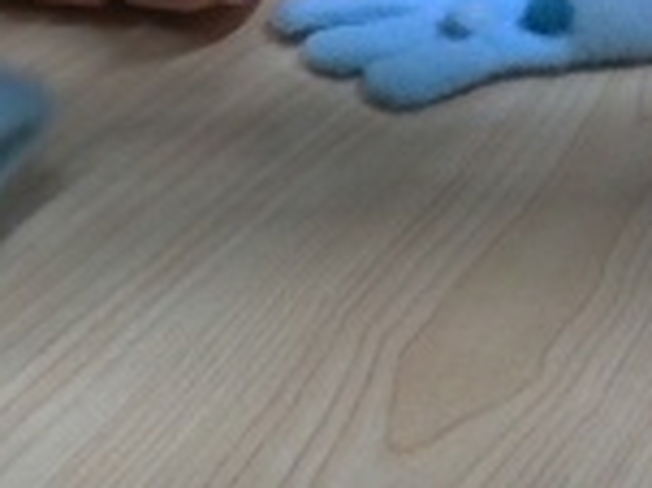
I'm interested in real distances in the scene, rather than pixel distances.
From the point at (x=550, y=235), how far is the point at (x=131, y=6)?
In the real scene, the point at (x=550, y=235) and the point at (x=131, y=6) are separated by 14.3 cm, point to point.

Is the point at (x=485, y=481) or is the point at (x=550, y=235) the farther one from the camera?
Of the two, the point at (x=485, y=481) and the point at (x=550, y=235), the farther is the point at (x=550, y=235).

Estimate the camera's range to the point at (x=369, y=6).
The point at (x=369, y=6) appears at a camera distance of 27.2 cm.

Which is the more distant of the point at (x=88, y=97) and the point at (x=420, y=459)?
As for the point at (x=88, y=97) and the point at (x=420, y=459), the farther away is the point at (x=88, y=97).

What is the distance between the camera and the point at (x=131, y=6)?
Relative to the camera, the point at (x=131, y=6) sits at a depth of 27.8 cm.

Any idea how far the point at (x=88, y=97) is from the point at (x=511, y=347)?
The point at (x=88, y=97) and the point at (x=511, y=347) sit about 12.4 cm from each other.

